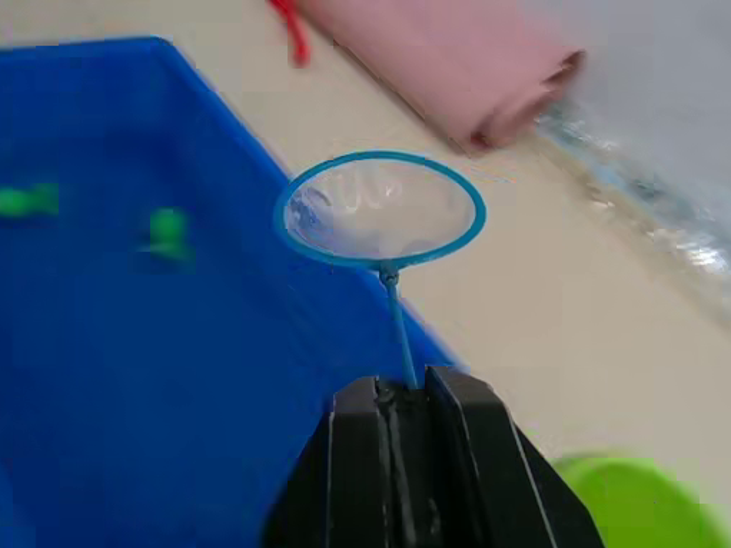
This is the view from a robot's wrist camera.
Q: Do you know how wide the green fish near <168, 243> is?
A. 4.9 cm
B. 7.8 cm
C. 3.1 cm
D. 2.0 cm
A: D.
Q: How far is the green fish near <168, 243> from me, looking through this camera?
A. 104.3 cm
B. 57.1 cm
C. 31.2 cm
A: C.
